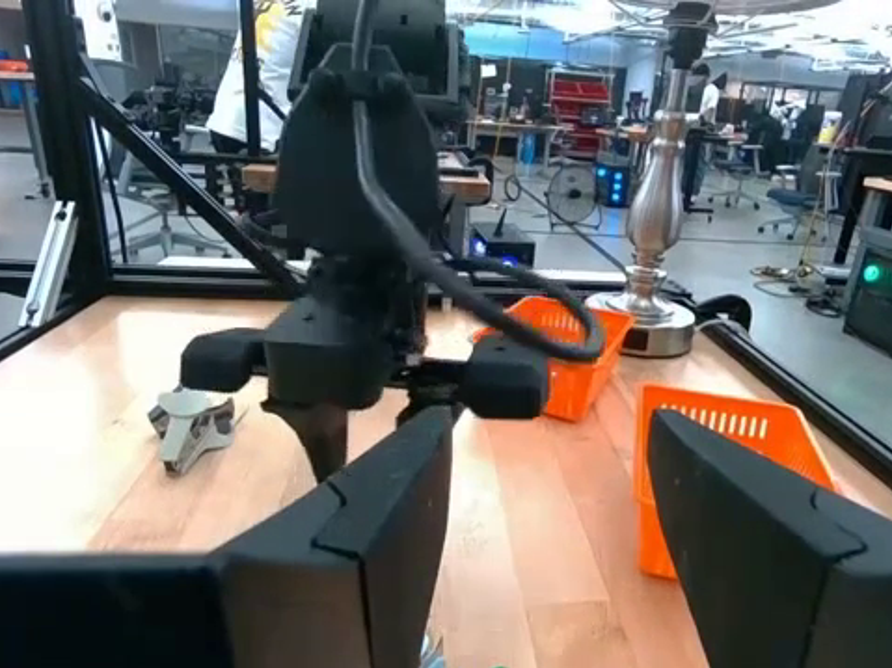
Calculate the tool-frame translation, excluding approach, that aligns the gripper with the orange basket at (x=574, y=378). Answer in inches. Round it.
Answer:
right by 2in, down by 6in
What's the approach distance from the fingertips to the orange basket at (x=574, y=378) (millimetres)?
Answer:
343mm
